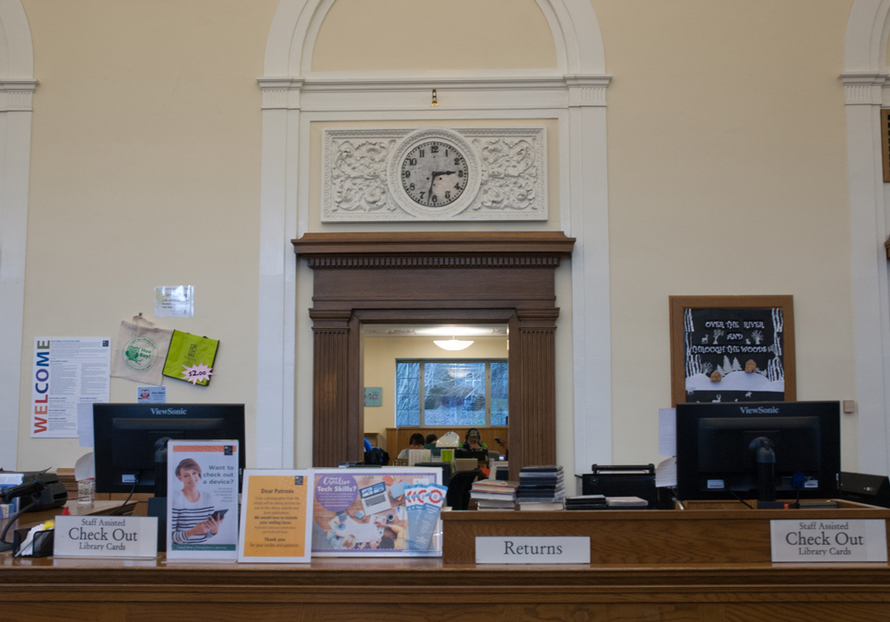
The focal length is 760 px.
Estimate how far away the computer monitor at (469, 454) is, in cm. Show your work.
Endpoints: (454, 453), (488, 454)
Physical size ≈ 32.6 cm
Size in the image = √((488 − 454)² + (454 − 453)²) = 34 px
Depth = focal length × physical size / size in the image = 760 × 32.6 / 34 = 728.7 cm
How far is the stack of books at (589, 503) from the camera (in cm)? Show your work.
Endpoints: (564, 503), (607, 501)
Physical size ≈ 14.2 cm
Size in the image = √((607 − 564)² + (503 − 501)²) = 43 px
Depth = focal length × physical size / size in the image = 760 × 14.2 / 43 = 251.0 cm
